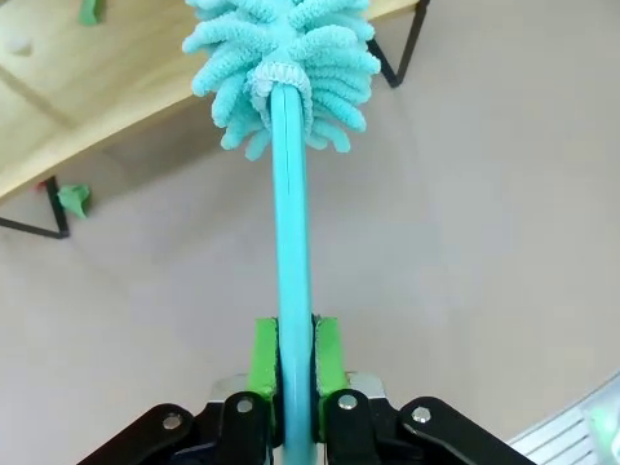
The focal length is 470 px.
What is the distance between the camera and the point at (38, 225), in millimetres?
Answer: 476 mm
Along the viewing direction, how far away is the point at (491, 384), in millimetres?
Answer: 446 mm
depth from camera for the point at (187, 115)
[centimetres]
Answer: 48.9 cm
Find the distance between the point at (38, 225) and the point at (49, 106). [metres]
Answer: 0.209 m
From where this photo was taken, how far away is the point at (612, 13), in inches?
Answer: 19.4 in
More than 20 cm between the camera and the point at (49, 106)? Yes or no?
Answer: yes
